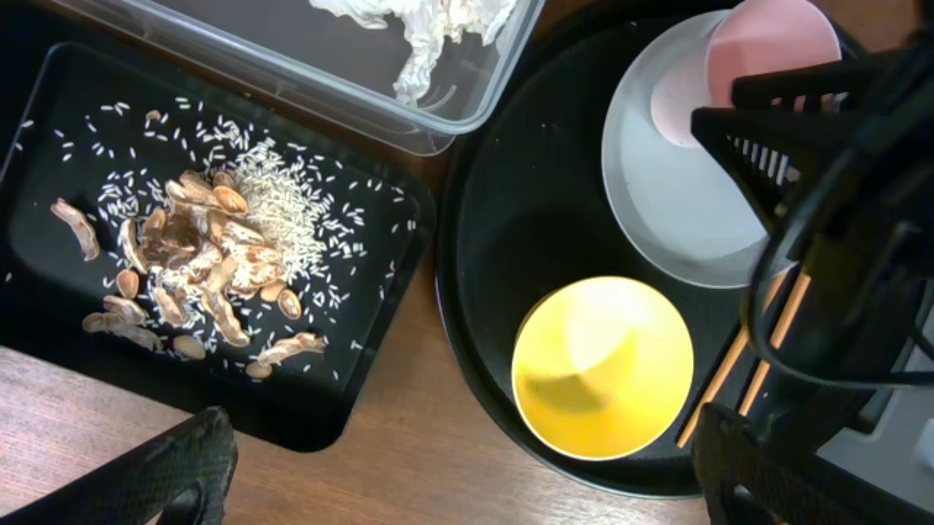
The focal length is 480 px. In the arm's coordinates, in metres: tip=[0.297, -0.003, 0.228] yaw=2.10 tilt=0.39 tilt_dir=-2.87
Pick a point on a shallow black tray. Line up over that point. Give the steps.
Shallow black tray: at (324, 382)
Going straight down, the gripper lands at: (433, 286)
Error right in the image ≈ -0.074 m
Error up in the image ≈ -0.068 m
Image right, in the arm's axes = (cos(yaw), sin(yaw)) = (cos(2.10), sin(2.10)) = (-0.505, 0.863)
Image up, in the arm's axes = (-sin(yaw), cos(yaw)) = (-0.863, -0.505)
Move = error right × image right + error up × image up = -0.074 × (-0.505, 0.863) + (-0.068) × (-0.863, -0.505) = (0.096, -0.030) m
New position = tip + move = (0.297, -0.003) + (0.096, -0.030) = (0.393, -0.033) m
Distance to move = √(0.096² + (-0.030)²) = 0.101 m
Lined up before moving (within 0.02 m)? 0.101 ≥ 0.02, so no
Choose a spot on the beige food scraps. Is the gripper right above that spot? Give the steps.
Beige food scraps: at (197, 277)
Going straight down, the gripper lands at: (433, 286)
Error right in the image ≈ -0.152 m
Error up in the image ≈ 0.006 m
Image right, in the arm's axes = (cos(yaw), sin(yaw)) = (cos(2.10), sin(2.10)) = (-0.505, 0.863)
Image up, in the arm's axes = (-sin(yaw), cos(yaw)) = (-0.863, -0.505)
Move = error right × image right + error up × image up = -0.152 × (-0.505, 0.863) + 0.006 × (-0.863, -0.505) = (0.072, -0.134) m
New position = tip + move = (0.297, -0.003) + (0.072, -0.134) = (0.369, -0.137) m
Distance to move = √(0.072² + (-0.134)²) = 0.152 m
Lined up (within 0.02 m)? 0.152 ≥ 0.02, so no
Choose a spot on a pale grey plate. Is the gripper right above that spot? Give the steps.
Pale grey plate: at (686, 219)
Going straight down, the gripper lands at: (433, 286)
Error right in the image ≈ 0.185 m
Error up in the image ≈ 0.047 m
Image right, in the arm's axes = (cos(yaw), sin(yaw)) = (cos(2.10), sin(2.10)) = (-0.505, 0.863)
Image up, in the arm's axes = (-sin(yaw), cos(yaw)) = (-0.863, -0.505)
Move = error right × image right + error up × image up = 0.185 × (-0.505, 0.863) + 0.047 × (-0.863, -0.505) = (-0.134, 0.136) m
New position = tip + move = (0.297, -0.003) + (-0.134, 0.136) = (0.163, 0.133) m
Distance to move = √((-0.134)² + 0.136²) = 0.191 m
Lined up (within 0.02 m)? 0.191 ≥ 0.02, so no
